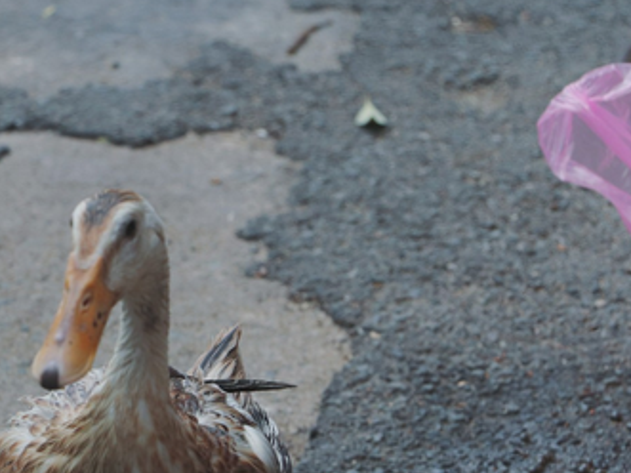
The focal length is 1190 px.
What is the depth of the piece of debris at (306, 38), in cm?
489.5
